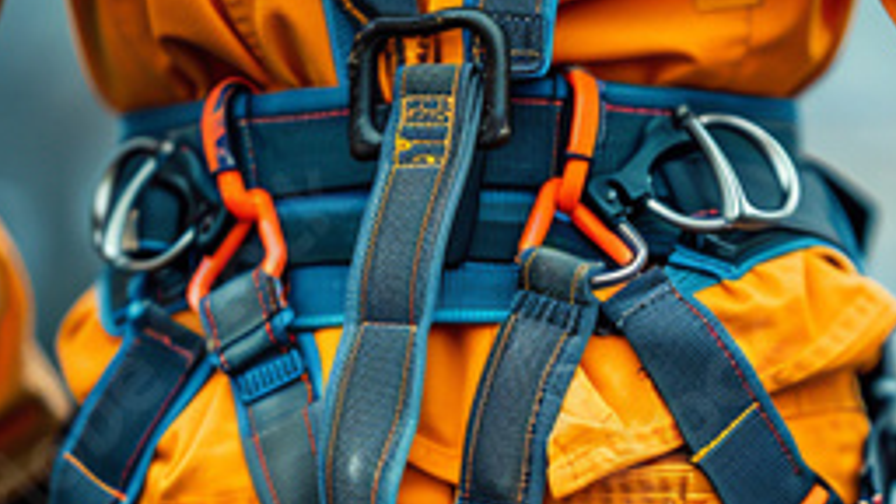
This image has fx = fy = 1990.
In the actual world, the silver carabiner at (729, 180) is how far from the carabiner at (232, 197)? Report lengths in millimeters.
~224 mm

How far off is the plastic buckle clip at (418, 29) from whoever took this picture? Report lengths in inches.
~33.6 in

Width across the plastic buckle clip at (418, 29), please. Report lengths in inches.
~2.7 in

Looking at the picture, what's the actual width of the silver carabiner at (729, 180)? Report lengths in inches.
~1.9 in

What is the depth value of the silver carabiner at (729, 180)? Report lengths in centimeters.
~87.4 cm

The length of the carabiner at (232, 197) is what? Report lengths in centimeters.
~10.3 cm

